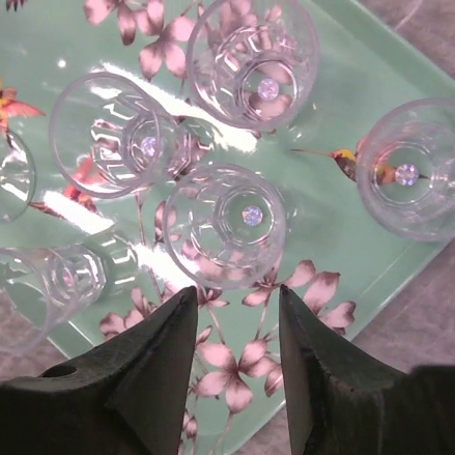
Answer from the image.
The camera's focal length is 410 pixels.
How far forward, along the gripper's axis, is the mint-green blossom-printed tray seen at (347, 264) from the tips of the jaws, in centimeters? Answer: 8 cm along the approach axis.
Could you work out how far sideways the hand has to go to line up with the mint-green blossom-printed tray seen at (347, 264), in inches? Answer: Should be 3 in right.
